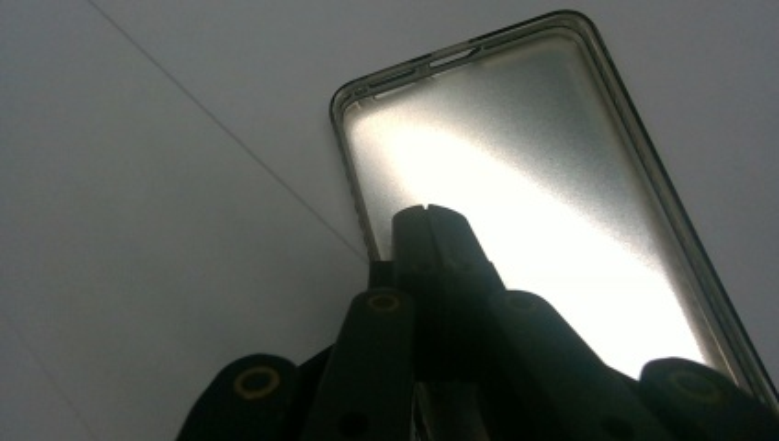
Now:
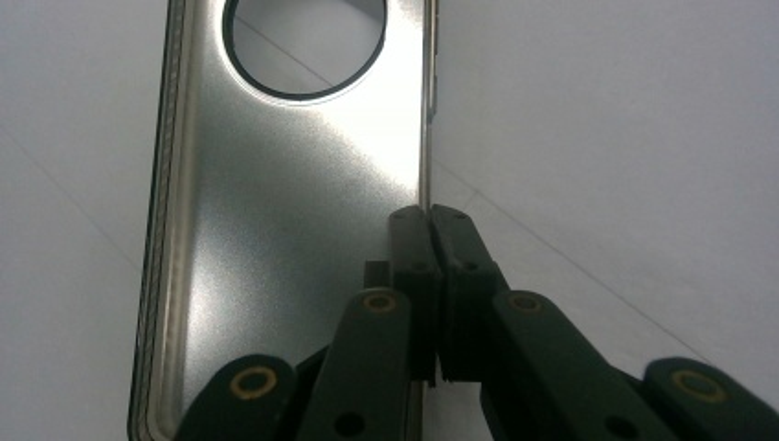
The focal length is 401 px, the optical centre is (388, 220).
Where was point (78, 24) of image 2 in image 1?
[31, 106]
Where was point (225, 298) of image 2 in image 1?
out of view
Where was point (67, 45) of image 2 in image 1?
[16, 128]
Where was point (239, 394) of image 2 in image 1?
on the gripper
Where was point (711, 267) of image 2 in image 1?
out of view
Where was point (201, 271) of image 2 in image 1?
out of view
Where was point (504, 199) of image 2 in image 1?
hidden
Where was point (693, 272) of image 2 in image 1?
out of view
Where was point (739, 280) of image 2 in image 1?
out of view
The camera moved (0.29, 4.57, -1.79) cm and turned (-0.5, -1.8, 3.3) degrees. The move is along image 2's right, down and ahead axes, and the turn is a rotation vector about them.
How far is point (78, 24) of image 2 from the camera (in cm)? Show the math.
Same point in image 1: (31, 106)
Lens distortion: small
With the camera's turn undone = (31, 106) rotated by (0.5, 1.8, -3.3) degrees = (46, 125)
Shift in y = 125 - 24 = 101 px
Pixels from centre = 125 - 220 = -95 px
Depth = (focal length * move down - pixels from centre * move ahead) / shift = (401 * 4.57 - (-95) * (-1.79)) / 101 = (1832.57 - 170.05) / 101 = 1662.52 / 101 = 16.5 cm
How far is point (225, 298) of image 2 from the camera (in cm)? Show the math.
Same point in image 1: out of view, so can't triangulate
Estimated depth ~ 9.7 cm
